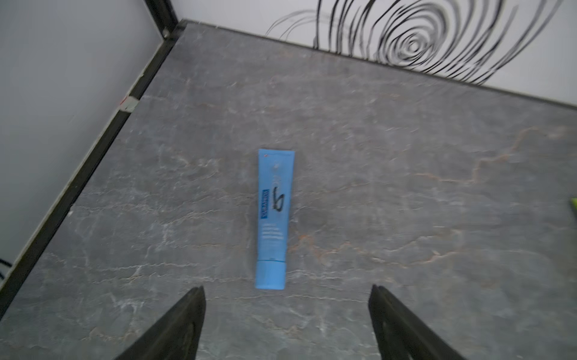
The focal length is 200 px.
Q1. How big is the sideways gap from the hand to the blue cap seen at (271, 270), and which way?
A1. Left by 0.014 m.

Q2. How much lateral travel brings the tool tip in line with the blue Curaprox toothpaste tube seen at (275, 160)?
A2. Left by 0.014 m.

Q3. If we only count the gripper's forward direction, how far is the blue cap seen at (271, 270) from the fingertips?
A3. 0.070 m.

Q4. Going 0.11 m along the direction the fingers point: short of the blue Curaprox toothpaste tube seen at (275, 160) still? (Y/N)
A4. Y.

